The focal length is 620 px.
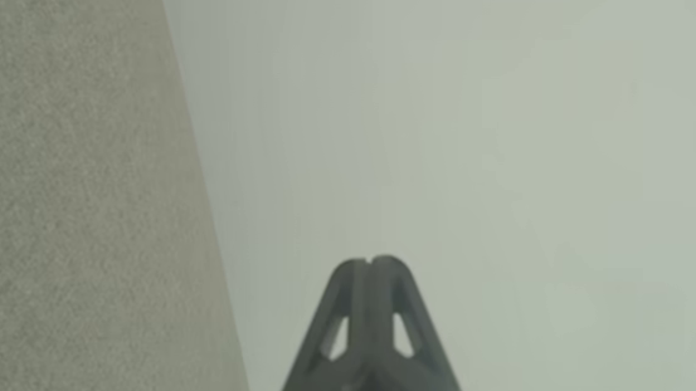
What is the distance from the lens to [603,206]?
0.666 m

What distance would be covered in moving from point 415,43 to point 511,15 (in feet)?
0.305

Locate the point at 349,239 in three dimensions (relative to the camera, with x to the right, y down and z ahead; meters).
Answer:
(0.002, 0.053, 0.735)

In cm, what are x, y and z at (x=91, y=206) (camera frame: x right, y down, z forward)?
(-10.6, 0.5, 26.4)

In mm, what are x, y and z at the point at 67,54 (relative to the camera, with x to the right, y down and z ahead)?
(-109, -55, 252)

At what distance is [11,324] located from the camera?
0.211m

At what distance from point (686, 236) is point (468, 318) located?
0.882 feet

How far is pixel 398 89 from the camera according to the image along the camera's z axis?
0.625 metres

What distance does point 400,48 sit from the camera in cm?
60.2

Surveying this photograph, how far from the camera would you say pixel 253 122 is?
66.4 centimetres

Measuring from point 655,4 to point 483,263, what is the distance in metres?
0.328

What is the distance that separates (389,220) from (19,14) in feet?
1.727

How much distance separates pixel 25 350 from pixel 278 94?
456 mm

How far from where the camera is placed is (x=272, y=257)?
764 millimetres

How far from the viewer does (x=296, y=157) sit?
2.237 feet

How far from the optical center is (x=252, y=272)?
76.8 centimetres

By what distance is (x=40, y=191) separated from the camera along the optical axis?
0.754 feet

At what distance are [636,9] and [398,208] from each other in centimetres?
31.5
